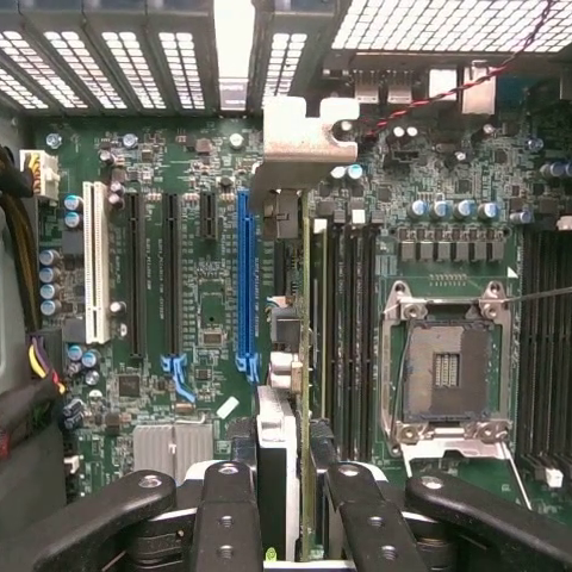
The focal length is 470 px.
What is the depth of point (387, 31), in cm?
20.6
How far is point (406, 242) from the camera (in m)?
0.260
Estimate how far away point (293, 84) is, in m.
0.213
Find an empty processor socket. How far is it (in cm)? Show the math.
Location: (445, 362)
Edges: (447, 420), (449, 321)
Size in pixels = sqrt((449 - 447)^2 + (420 - 321)^2) = 99 px
Physical size: about 5.8 cm
Depth = focal length * physical size / size in pixels = 470 * 5.8 / 99 = 27.5 cm
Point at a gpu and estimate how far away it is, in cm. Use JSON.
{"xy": [280, 416], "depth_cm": 14.2}
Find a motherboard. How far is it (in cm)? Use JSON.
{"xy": [199, 309], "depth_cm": 26.4}
